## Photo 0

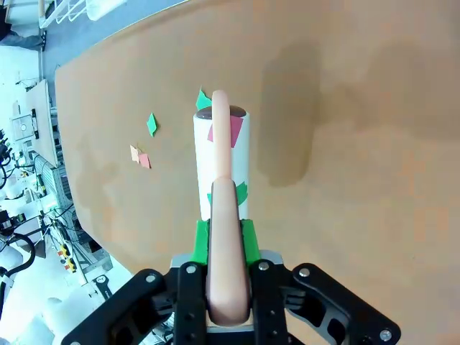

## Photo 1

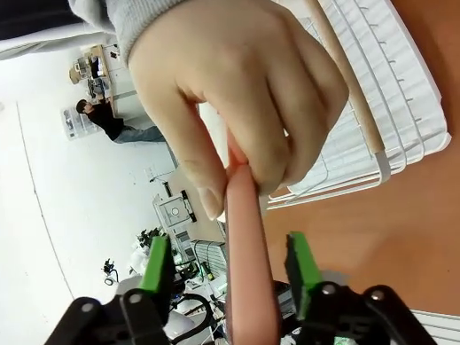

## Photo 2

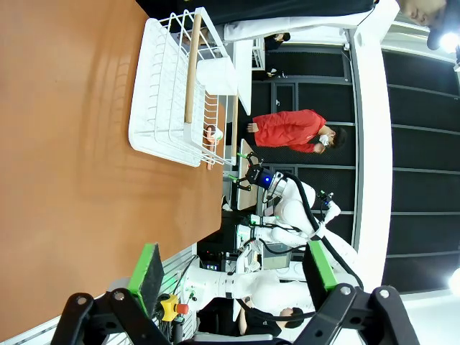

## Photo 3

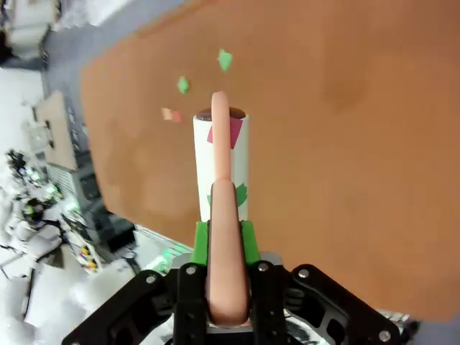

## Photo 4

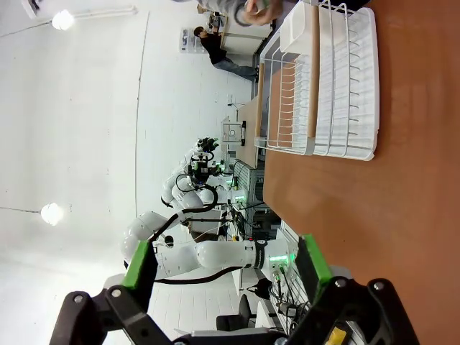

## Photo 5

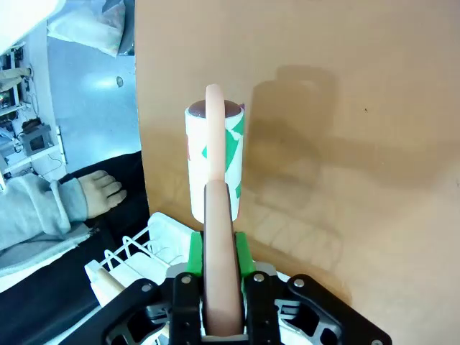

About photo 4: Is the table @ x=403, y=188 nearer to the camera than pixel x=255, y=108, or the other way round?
The table @ x=403, y=188 is nearer the lens.
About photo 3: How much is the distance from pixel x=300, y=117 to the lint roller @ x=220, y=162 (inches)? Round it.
Roughly 10 in.
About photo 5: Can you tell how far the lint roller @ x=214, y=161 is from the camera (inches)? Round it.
About 6 in.
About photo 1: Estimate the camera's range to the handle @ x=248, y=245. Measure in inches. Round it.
I'd estimate 5 in.
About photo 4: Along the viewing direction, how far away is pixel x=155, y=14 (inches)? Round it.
Close to 173 in.
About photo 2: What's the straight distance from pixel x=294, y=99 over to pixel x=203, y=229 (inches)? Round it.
Around 103 in, point to point.
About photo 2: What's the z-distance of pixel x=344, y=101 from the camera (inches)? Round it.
Its depth is about 117 in.
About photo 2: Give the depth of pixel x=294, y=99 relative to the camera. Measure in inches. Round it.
123 in, roughly.
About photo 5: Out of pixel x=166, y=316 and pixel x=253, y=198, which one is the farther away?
Pixel x=253, y=198 is the more distant one.
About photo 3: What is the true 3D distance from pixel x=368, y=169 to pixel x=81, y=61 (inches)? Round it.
Estimated: 140 in.
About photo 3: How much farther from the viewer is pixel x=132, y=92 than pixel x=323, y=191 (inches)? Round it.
Roughly 9 in.
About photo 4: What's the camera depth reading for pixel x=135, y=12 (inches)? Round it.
Close to 168 in.
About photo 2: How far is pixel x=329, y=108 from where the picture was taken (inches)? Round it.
Approximately 119 in.
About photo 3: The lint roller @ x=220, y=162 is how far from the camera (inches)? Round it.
I'd say 6 in.
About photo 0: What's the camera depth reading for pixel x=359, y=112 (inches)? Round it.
8 in, roughly.
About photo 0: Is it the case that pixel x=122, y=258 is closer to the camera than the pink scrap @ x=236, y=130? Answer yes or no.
No
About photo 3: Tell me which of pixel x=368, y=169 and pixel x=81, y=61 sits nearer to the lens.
Pixel x=368, y=169, by the look of it.
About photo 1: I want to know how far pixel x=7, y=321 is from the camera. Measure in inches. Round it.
The depth is 143 in.
